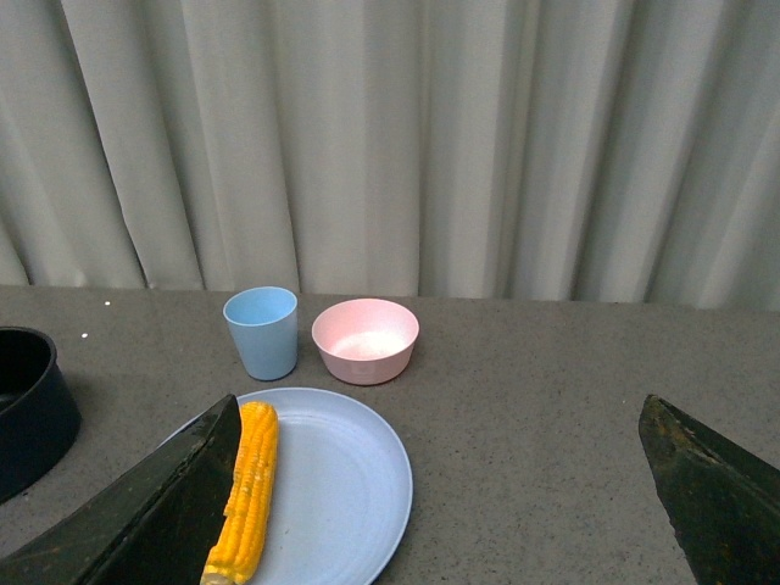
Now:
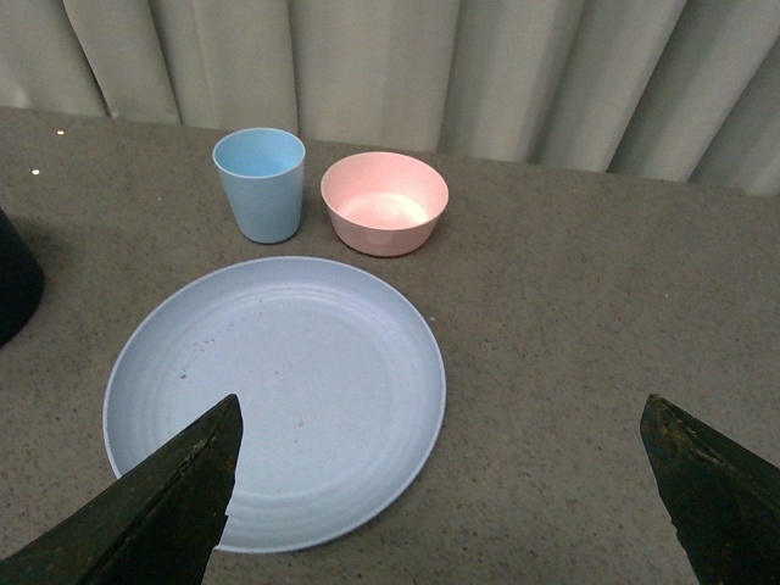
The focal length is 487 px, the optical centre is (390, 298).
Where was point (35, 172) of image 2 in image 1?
[84, 335]
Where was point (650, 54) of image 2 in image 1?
[577, 205]
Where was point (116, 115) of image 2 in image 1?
[153, 286]
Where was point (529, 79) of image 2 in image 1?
[484, 232]
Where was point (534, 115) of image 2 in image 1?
[494, 259]
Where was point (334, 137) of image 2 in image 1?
[329, 290]
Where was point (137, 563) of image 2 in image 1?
on the gripper
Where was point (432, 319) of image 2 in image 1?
[407, 436]
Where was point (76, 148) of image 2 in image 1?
[118, 314]
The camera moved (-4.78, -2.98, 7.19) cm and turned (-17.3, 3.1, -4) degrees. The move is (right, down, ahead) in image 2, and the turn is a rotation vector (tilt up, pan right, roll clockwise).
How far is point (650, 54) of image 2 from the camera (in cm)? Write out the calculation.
Match in image 1: (577, 205)
Lens distortion: small
Without the rotation = (577, 205) rotated by (17.3, -3.1, 4) degrees = (577, 56)
Disparity in x = 577 - 650 = -73 px
Pixels from centre = 577 - 390 = 187 px
Depth = (focal length * move right - pixels from centre * move ahead) / disparity = (487 * (-4.78) - 187 * 7.19) / (-73) = (-2327.86 - 1344.53) / (-73) = -3672.39 / (-73) = 50.3 cm
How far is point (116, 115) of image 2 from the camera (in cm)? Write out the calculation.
Match in image 1: (153, 286)
Lens distortion: small
Without the rotation = (153, 286) rotated by (17.3, -3.1, 4) degrees = (110, 111)
Disparity in x = 110 - 116 = -6 px, too small to triangulate
Depth by eye ~ 58.1 cm
